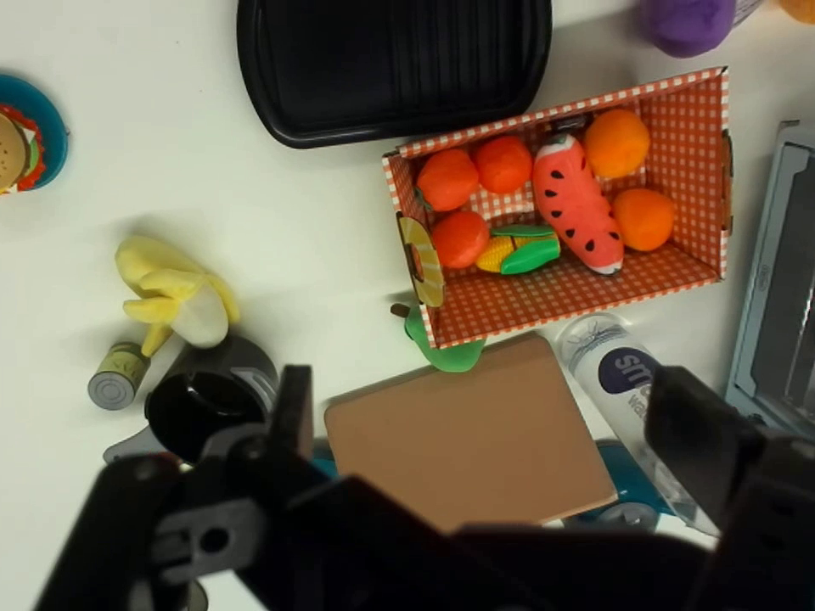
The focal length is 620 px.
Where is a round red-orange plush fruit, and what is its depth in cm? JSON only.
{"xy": [462, 232], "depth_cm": 56.3}
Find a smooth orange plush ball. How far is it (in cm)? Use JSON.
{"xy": [616, 134], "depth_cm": 53.3}
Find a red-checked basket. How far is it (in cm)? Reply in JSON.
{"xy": [492, 304], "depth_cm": 57.4}
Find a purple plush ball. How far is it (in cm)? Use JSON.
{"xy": [688, 32], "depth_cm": 48.5}
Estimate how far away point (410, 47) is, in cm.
53.2
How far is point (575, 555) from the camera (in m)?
0.091
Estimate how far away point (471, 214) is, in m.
0.571
